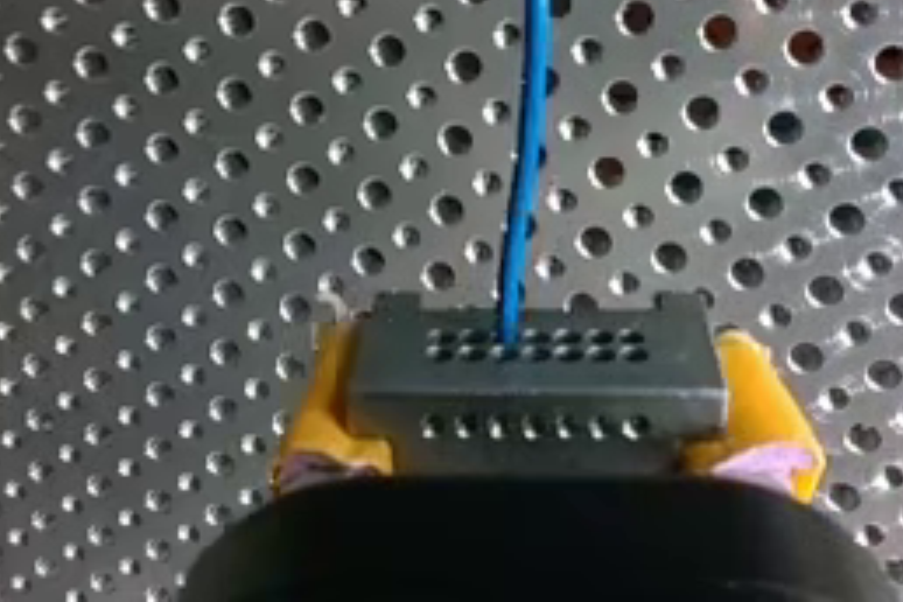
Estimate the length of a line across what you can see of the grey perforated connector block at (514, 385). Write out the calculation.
Real span ≈ 4.1 cm
Endpoints: (351, 385), (722, 385)
Span in pixels = 722 - 351 = 371 px
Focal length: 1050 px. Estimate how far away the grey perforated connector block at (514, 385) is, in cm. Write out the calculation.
Distance = focal length · real span / span in pixels = 1050 · 4.1 / 371 = 11.6 cm
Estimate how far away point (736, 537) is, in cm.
7.8
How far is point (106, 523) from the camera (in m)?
0.344
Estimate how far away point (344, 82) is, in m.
0.274
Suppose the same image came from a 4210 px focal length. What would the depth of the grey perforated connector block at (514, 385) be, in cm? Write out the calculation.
Distance = focal length · real span / span in pixels = 4210 · 4.1 / 371 = 46.5 cm
